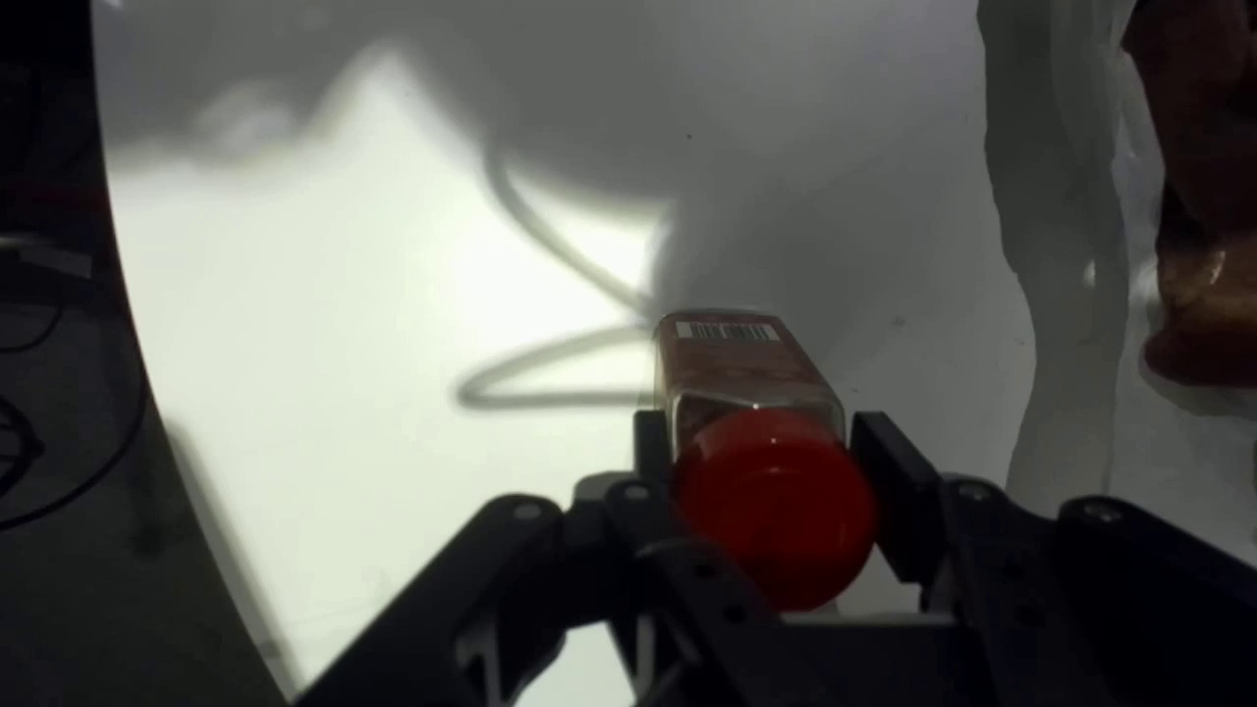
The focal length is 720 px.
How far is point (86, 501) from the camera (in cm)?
123.0
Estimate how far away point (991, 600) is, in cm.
9.1
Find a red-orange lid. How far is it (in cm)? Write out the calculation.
Position in the image: (774, 497)
Endpoints: (706, 426), (858, 573)
Apparent size = √((858 − 706)² + (573 − 426)²) = 211 px
Actual size ≈ 4.3 cm
Distance from the camera = focal length × actual size ÷ apparent size = 720 × 4.3 ÷ 211 = 14.7 cm
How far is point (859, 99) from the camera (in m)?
0.23
